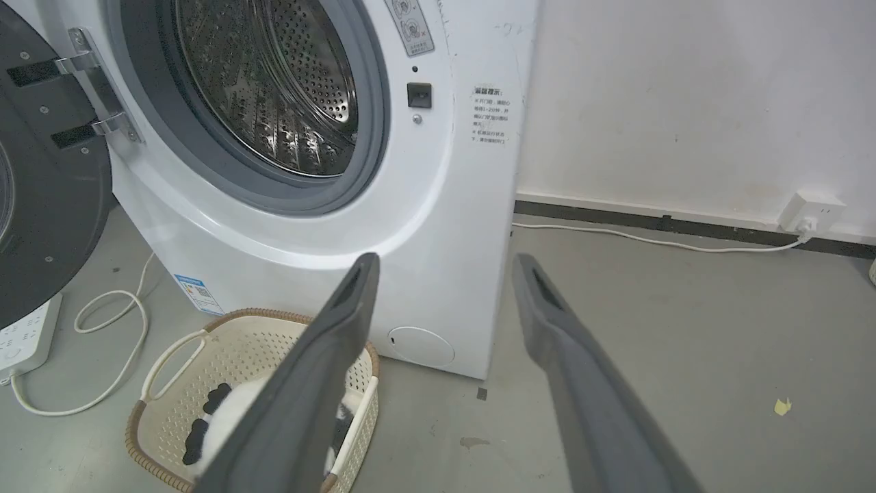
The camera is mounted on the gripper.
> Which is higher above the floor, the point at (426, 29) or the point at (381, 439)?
the point at (426, 29)
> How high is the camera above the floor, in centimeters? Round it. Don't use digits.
fifty-eight centimetres
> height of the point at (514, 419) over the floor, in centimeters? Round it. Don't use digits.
zero centimetres
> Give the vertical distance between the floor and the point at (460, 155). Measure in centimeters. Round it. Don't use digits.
forty-four centimetres
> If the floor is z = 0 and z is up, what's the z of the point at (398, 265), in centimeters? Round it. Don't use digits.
twenty-eight centimetres
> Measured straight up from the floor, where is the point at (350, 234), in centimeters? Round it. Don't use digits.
thirty centimetres
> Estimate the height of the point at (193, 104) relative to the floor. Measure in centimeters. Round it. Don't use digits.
forty-four centimetres
